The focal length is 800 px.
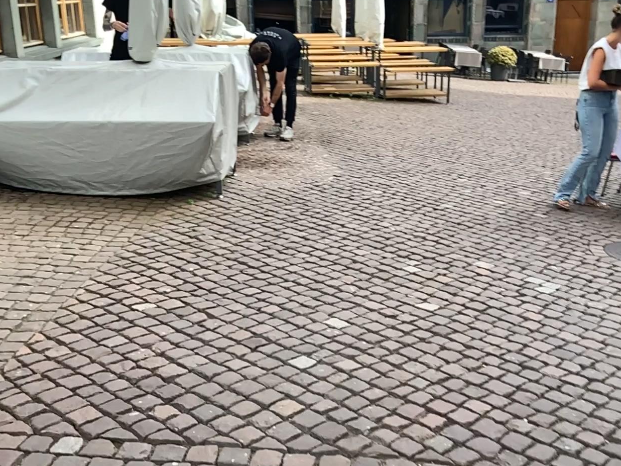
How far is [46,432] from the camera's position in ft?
8.94

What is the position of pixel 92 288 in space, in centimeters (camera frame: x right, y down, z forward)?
(-110, 29, 411)

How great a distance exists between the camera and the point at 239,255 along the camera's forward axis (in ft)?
15.6

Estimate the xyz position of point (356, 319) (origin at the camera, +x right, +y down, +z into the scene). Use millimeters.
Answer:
(219, 415, 3847)

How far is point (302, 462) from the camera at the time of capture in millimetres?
2579

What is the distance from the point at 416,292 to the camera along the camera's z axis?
4275 millimetres

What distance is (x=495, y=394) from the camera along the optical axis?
3124mm

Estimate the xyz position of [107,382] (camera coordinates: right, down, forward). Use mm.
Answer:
(-779, 577, 3098)

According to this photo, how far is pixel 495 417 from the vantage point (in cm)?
293

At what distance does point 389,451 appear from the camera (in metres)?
2.67

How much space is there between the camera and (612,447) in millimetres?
2768

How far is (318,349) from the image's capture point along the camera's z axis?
348 centimetres
